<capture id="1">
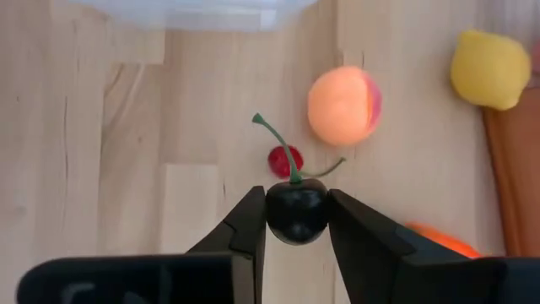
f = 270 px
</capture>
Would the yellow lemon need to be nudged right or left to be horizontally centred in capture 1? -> left
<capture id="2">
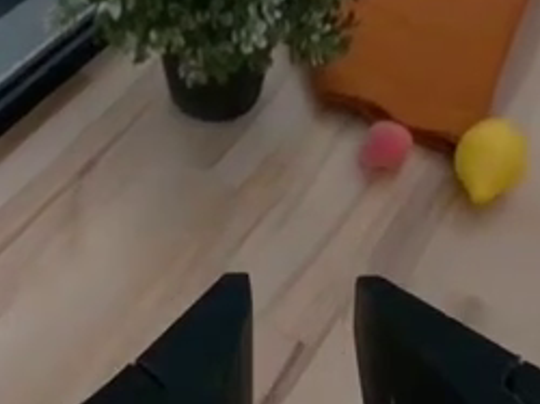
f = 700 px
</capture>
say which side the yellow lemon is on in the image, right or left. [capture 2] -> right
